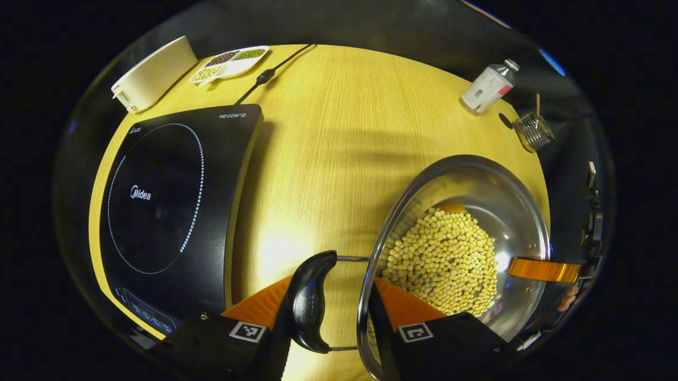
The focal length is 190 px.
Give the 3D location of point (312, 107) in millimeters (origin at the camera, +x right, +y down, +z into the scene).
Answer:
(-36, -132, 238)

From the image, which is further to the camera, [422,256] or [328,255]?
[422,256]

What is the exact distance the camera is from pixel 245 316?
0.07 metres

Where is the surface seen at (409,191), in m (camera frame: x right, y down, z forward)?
(0.049, 0.001, 0.125)

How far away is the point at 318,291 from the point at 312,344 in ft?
0.14

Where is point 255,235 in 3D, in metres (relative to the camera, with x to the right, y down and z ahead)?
(-0.093, 0.055, 0.188)

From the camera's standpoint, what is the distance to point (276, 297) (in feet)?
0.32

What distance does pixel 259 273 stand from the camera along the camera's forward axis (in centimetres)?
17.5

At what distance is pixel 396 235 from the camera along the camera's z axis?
0.18 metres

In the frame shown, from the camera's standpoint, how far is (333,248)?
7.57 inches

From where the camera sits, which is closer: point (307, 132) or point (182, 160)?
point (182, 160)

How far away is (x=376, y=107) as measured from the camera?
0.25 meters

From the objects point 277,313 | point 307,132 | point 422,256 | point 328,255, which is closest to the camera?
point 277,313

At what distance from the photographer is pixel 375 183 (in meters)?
0.22

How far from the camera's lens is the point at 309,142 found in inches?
8.80

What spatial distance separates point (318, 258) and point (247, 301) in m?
0.06

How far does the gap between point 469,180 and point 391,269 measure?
14.0 cm

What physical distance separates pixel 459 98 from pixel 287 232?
40.6 centimetres

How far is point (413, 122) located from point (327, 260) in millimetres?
244

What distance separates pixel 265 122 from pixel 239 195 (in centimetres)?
12.8

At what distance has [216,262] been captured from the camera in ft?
0.42

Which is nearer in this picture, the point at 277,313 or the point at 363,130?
the point at 277,313

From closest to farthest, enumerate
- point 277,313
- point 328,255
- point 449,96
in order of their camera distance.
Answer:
point 277,313 < point 328,255 < point 449,96
